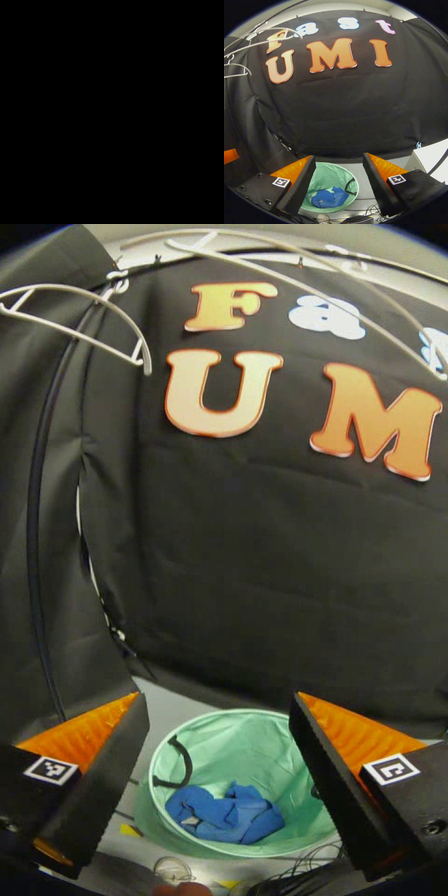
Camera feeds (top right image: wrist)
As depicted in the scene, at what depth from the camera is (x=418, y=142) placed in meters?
0.942

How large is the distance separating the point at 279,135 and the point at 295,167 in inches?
43.09

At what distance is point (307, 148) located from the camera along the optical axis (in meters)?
1.015

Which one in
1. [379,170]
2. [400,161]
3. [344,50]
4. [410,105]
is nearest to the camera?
[379,170]

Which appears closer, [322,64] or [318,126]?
[322,64]

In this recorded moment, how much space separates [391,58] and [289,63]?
867 mm

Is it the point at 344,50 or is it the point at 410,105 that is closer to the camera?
the point at 344,50

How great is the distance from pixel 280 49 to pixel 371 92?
93.2cm

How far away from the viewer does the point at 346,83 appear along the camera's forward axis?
0.740m

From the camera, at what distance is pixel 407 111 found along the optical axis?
80.6 cm

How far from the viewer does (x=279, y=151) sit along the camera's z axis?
103.3 cm

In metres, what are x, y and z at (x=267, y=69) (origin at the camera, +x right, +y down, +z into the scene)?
(-0.650, -0.469, 0.703)

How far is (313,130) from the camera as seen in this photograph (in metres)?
0.911

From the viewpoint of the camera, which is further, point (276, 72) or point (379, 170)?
point (276, 72)

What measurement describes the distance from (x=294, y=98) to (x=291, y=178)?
81.3 cm

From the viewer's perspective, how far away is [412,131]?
886 mm

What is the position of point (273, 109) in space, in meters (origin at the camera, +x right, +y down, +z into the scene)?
(-0.648, -0.028, 0.890)

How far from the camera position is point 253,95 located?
809 millimetres

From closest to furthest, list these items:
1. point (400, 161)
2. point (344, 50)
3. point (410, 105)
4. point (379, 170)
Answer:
1. point (379, 170)
2. point (344, 50)
3. point (410, 105)
4. point (400, 161)

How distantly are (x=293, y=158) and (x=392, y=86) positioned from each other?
1.477m

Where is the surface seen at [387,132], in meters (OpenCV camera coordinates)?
(0.524, 0.232, 0.898)

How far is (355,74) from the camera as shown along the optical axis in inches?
27.97

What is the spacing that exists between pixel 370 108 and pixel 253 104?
3.947 feet
